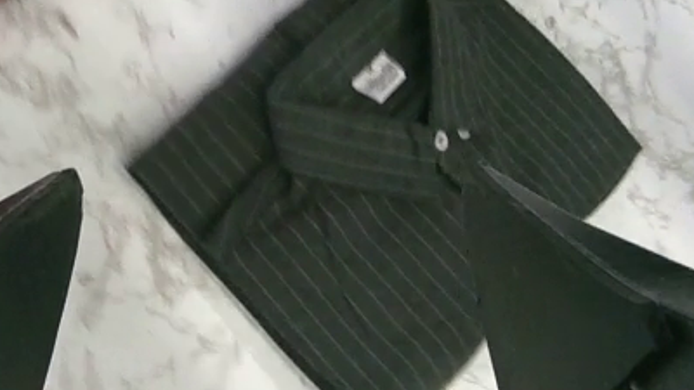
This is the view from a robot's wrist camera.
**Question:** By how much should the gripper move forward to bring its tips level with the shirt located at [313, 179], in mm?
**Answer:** It's 138 millimetres.

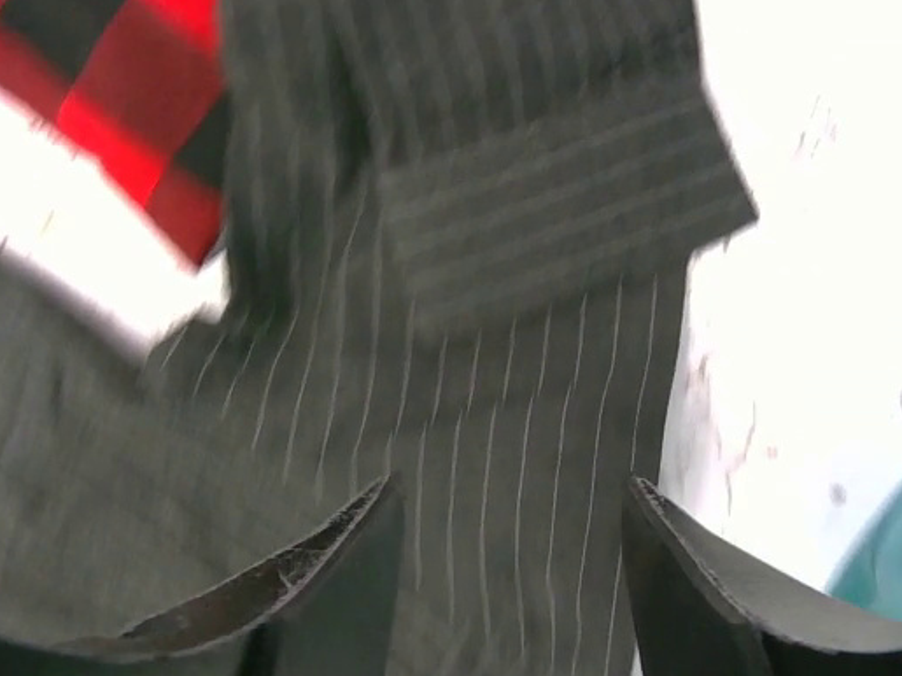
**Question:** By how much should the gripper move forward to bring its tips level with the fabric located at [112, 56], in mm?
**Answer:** It's 144 millimetres.

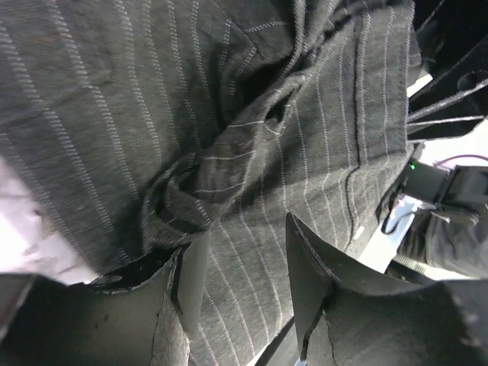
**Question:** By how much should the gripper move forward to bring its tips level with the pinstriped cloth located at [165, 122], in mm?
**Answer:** It's 8 millimetres.

